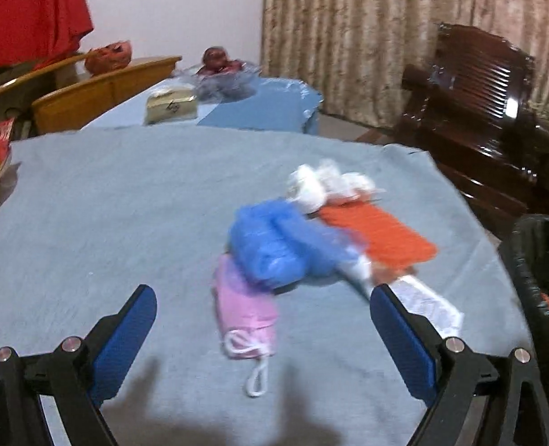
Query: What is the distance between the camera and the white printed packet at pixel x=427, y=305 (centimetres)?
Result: ~21.7 cm
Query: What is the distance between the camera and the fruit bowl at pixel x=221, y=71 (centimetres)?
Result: ~67.2 cm
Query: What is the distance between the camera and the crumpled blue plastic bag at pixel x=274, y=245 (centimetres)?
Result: ~21.1 cm
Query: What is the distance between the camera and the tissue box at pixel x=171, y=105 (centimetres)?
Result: ~53.6 cm
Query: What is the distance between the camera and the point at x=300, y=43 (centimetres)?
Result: ~200.2 cm
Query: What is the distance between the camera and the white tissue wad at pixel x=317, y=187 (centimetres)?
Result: ~30.0 cm
